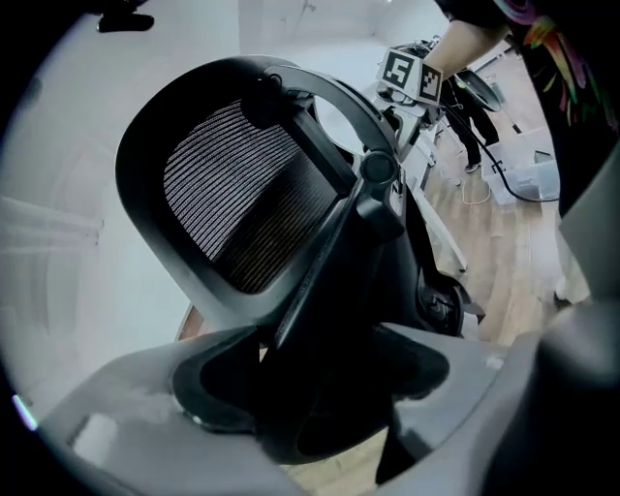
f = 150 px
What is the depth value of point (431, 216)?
61.4 cm
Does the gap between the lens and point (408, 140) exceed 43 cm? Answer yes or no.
no
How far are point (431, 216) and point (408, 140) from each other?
61.4 cm
